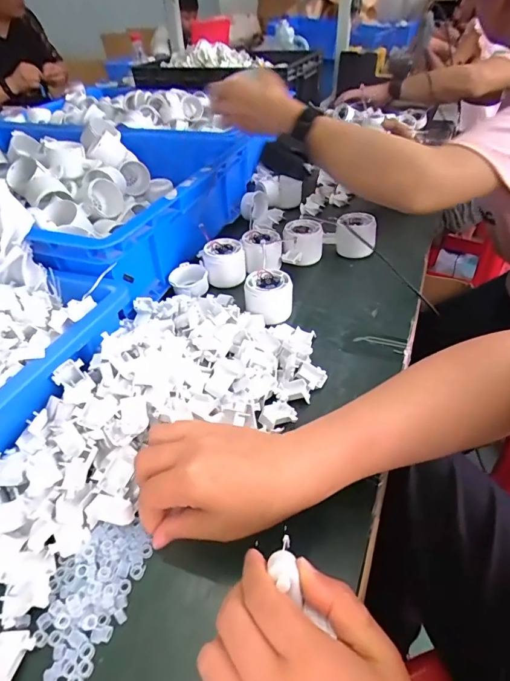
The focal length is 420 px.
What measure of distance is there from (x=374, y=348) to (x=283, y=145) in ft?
0.882

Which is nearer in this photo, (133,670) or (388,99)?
(133,670)

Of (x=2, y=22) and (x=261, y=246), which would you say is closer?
(x=261, y=246)

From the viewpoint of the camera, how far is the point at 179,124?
91.0 centimetres

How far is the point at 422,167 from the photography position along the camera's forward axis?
1.499ft

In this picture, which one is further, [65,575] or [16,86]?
[16,86]

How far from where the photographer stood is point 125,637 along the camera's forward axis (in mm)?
277

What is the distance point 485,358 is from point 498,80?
4.224ft

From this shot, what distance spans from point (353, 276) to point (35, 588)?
1.647ft

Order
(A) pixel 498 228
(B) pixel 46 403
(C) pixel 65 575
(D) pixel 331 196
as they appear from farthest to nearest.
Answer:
(D) pixel 331 196
(A) pixel 498 228
(B) pixel 46 403
(C) pixel 65 575

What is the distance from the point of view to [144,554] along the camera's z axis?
0.316m

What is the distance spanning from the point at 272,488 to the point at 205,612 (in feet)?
0.321

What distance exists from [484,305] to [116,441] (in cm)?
96.3

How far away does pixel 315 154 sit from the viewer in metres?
0.506

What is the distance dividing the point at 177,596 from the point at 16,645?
0.105 m

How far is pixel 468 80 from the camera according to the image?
3.887ft

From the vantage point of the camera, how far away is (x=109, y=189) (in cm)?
64.9

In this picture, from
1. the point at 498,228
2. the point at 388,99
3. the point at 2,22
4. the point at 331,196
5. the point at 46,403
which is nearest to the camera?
the point at 46,403

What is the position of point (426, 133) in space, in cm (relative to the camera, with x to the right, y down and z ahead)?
(47.8, -57.8, 116.9)

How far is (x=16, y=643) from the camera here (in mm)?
273

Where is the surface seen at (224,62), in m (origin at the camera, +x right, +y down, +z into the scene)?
(-0.084, -0.768, 1.158)

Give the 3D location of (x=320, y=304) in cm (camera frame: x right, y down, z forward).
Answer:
(8.7, -4.8, 55.8)

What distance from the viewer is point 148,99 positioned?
3.045ft
